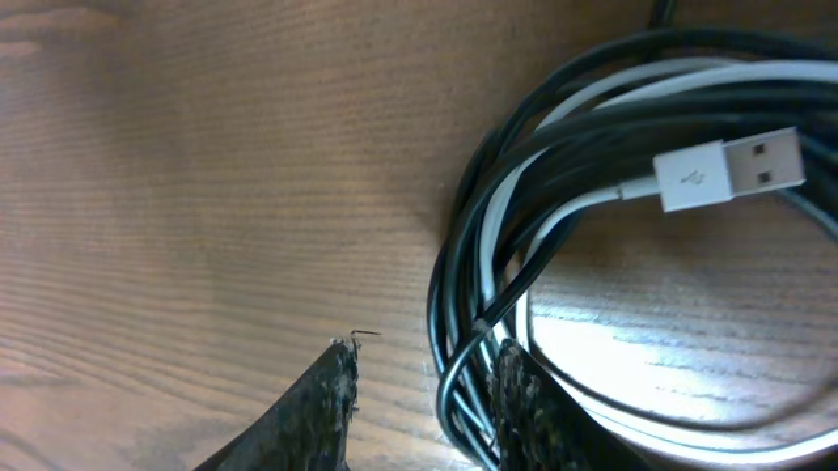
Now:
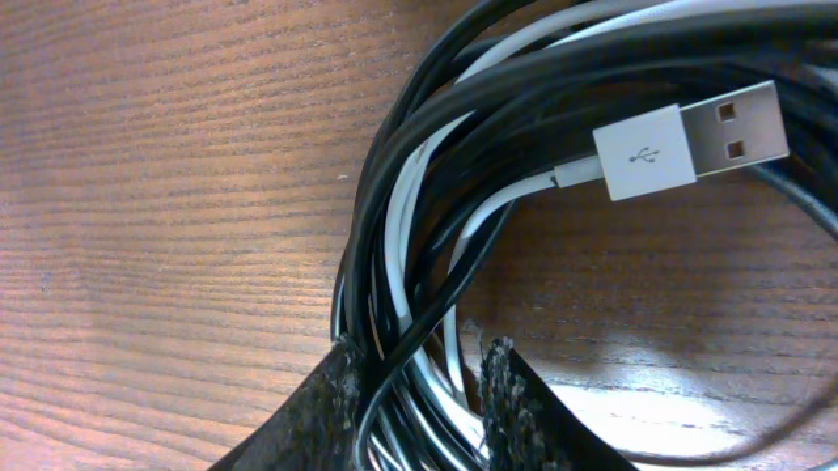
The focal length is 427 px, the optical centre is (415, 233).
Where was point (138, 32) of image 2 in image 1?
[278, 65]
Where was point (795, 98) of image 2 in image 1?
[812, 141]
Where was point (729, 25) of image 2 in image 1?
[760, 86]
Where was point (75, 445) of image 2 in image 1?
[187, 400]
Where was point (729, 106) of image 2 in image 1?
[761, 145]
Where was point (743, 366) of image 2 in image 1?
[769, 351]
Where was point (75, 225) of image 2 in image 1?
[207, 217]
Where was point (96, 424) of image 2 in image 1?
[207, 383]
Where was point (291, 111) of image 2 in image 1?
[401, 133]
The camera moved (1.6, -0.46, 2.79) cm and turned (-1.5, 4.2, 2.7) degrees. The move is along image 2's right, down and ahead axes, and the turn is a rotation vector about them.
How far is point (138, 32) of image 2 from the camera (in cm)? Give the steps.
In image 1: (278, 65)
Lens distortion: small
Without the rotation = (278, 65) rotated by (1.5, -4.2, -2.7) degrees = (232, 55)
Disparity in x = 232 - 138 = 94 px
Pixels from centre = 232 - 415 = -183 px
Depth = (focal length × move right - pixels from centre × move ahead) / disparity = (427 × 1.6 - (-183) × 2.79) / 94 = (683.2 - (-510.57)) / 94 = 1193.77 / 94 = 12.7 cm
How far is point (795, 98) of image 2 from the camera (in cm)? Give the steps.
In image 1: (812, 141)
Lens distortion: small
Without the rotation = (812, 141) rotated by (1.5, -4.2, -2.7) degrees = (755, 118)
Disparity in x = 755 - 795 = -40 px
Pixels from centre = 755 - 415 = 340 px
Depth = (focal length × move right - pixels from centre × move ahead) / disparity = (427 × 1.6 - 340 × 2.79) / (-40) = (683.2 - 948.6) / (-40) = -265.4 / (-40) = 6.6 cm
